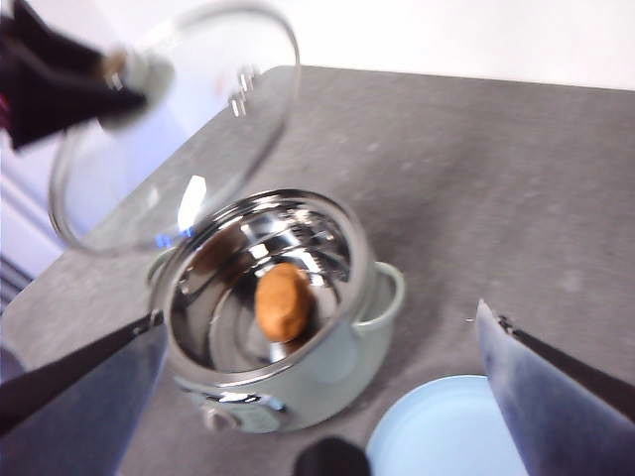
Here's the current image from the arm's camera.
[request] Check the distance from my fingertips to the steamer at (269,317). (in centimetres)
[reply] 32.7
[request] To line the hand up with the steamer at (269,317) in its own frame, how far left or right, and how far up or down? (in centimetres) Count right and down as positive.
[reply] [-5.6, 16.7]
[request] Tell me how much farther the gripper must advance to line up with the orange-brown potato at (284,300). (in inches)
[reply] 11.2
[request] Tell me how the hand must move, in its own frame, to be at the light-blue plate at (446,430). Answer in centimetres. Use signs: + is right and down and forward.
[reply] [11.5, 25.1, 21.2]
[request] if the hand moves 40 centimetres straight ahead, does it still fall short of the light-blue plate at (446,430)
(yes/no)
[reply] No
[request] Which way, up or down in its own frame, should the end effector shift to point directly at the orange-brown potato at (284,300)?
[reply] down
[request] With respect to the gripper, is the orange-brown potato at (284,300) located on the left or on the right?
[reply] left
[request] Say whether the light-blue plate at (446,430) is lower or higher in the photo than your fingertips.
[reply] Lower
